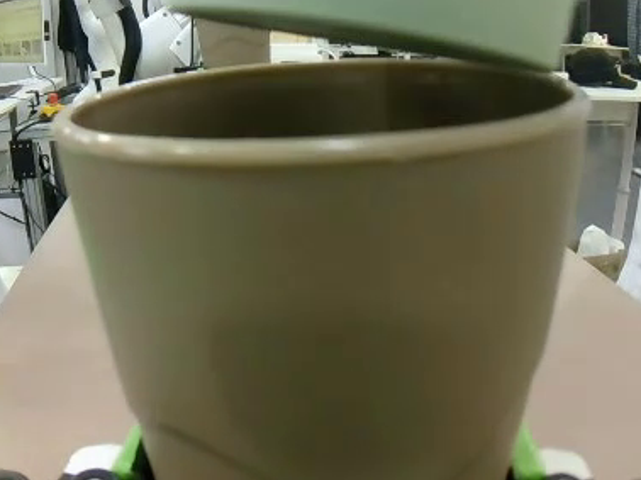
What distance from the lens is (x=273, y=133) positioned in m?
0.111

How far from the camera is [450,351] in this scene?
0.066 metres

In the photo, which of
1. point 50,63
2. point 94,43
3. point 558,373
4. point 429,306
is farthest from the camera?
point 50,63

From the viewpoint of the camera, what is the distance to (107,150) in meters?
0.059

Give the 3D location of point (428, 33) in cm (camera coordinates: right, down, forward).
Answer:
(1.3, -2.5, 7.1)

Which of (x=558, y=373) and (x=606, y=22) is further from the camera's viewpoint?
(x=606, y=22)

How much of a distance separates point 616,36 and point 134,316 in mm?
6403

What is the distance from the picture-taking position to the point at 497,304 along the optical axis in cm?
6.6

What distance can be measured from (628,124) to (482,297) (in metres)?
2.329

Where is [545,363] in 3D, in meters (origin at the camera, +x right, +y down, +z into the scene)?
(0.175, 0.098, 0.448)

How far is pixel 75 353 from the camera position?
0.464 meters

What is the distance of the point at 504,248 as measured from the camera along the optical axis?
6.2 centimetres

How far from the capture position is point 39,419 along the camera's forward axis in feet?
1.254

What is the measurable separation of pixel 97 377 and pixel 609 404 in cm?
37.8

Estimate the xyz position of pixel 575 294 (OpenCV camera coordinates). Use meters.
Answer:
(0.245, 0.054, 0.549)

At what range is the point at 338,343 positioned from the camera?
6.3cm

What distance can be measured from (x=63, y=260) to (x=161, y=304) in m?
0.634

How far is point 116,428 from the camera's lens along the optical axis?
0.382m

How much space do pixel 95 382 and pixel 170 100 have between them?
38.2cm

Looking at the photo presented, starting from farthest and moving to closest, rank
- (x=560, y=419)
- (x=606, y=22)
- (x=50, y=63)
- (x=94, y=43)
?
1. (x=606, y=22)
2. (x=50, y=63)
3. (x=94, y=43)
4. (x=560, y=419)

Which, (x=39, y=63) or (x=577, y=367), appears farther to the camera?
(x=39, y=63)

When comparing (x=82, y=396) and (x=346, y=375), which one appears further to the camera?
(x=82, y=396)
